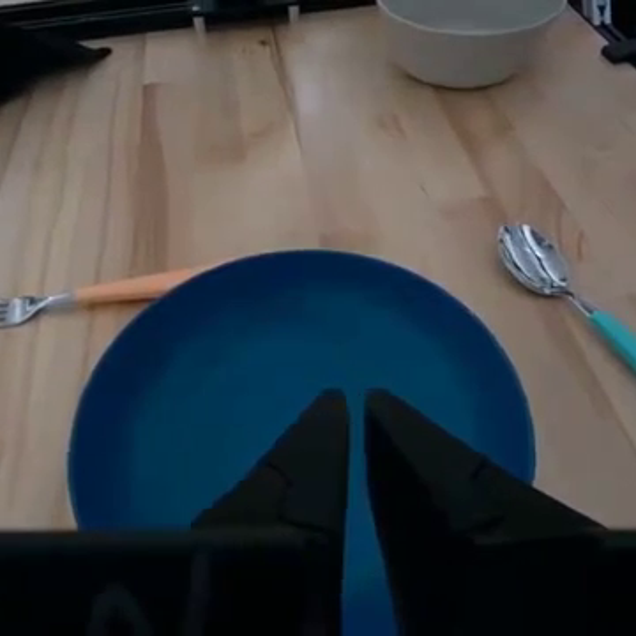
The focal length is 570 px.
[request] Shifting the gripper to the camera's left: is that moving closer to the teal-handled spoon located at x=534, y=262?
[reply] No.
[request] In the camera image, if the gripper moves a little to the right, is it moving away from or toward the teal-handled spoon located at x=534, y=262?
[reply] Toward.
